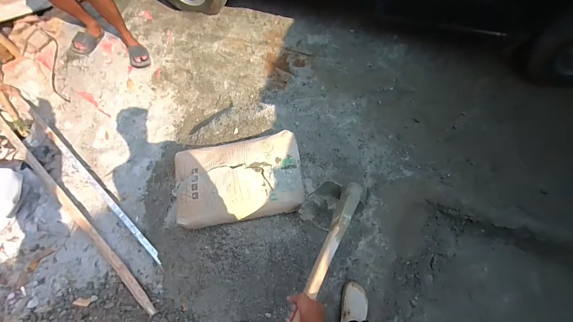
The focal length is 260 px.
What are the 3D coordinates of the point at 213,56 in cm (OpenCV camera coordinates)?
(-51.7, -73.8, 185.0)

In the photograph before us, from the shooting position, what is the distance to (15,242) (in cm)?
143.1

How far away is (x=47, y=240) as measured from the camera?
4.736 ft

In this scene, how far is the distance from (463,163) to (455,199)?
0.265 m

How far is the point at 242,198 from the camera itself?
3.591ft

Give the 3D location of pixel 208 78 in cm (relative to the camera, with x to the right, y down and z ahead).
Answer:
(-52.2, -55.3, 176.3)

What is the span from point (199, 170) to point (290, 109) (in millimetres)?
747

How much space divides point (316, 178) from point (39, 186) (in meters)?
1.594

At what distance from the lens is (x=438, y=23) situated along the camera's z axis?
1925 millimetres

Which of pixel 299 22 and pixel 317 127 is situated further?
pixel 299 22

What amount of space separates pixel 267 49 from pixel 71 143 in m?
1.386

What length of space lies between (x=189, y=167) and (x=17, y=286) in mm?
1130

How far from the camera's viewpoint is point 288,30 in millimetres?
1943

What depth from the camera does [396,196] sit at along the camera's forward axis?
135.1 centimetres

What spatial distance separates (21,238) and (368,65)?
2320 mm

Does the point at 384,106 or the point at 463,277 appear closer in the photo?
the point at 463,277

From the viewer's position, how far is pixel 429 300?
1250 mm

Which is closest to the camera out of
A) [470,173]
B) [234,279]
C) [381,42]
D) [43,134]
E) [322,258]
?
[322,258]

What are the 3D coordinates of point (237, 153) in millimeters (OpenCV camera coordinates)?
(-218, -35, 1161)

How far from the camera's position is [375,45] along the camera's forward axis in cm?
190.4

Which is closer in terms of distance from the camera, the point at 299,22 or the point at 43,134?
the point at 43,134

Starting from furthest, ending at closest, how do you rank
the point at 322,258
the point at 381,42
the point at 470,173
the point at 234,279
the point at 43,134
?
the point at 381,42
the point at 43,134
the point at 470,173
the point at 234,279
the point at 322,258

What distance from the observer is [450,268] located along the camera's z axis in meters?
1.275
